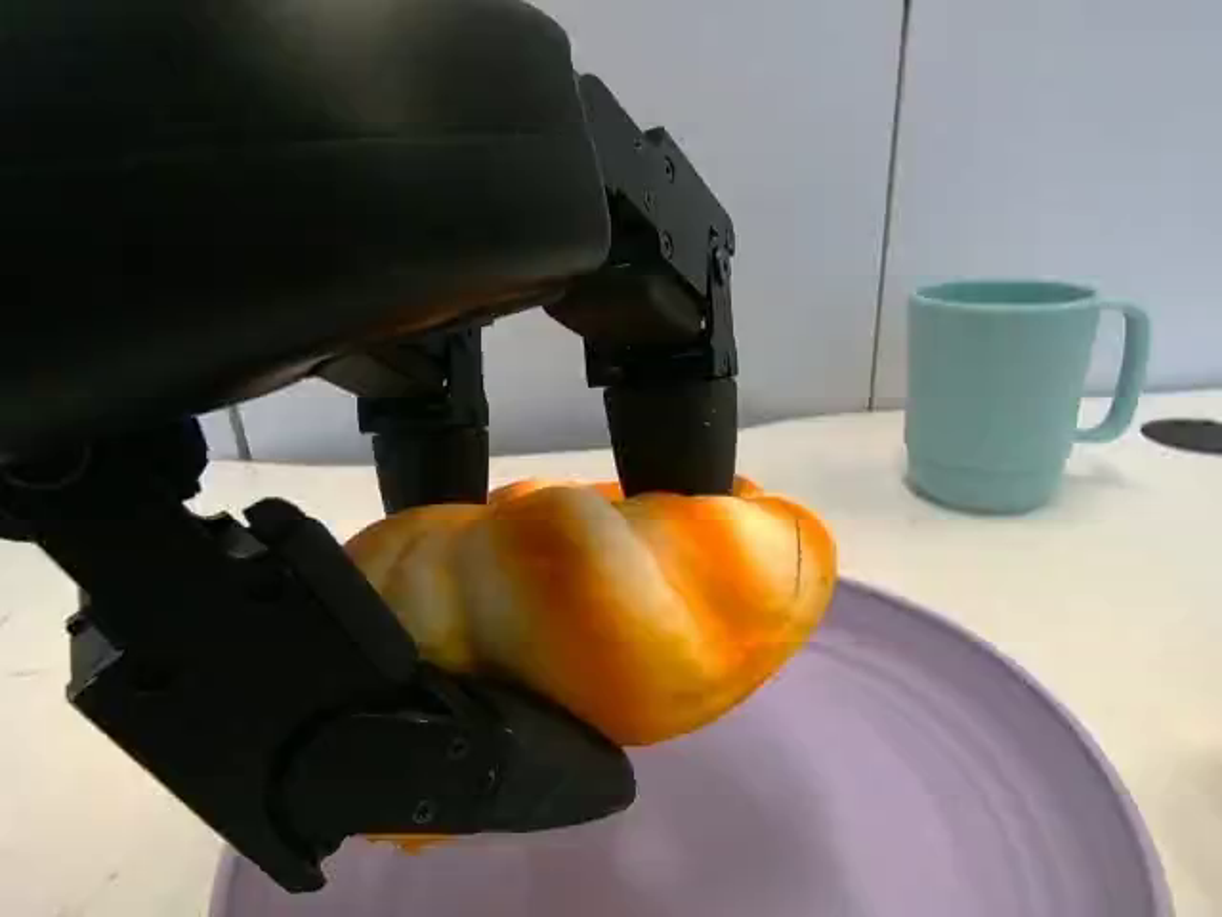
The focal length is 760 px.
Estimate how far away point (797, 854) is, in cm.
16.5
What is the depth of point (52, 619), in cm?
27.6
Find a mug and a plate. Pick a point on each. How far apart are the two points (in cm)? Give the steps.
Mug: at (999, 348), depth ≈ 29.5 cm
Plate: at (902, 774), depth ≈ 18.1 cm
Gap in the image plane ≈ 14.5 cm
Depth gap = 29.5 - 18.1 = 11.4 cm
Total distance = √(gap in the image plane² + depth gap²) = √(14.5² + 11.4²) = 18.4 cm
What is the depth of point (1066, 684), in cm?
22.0
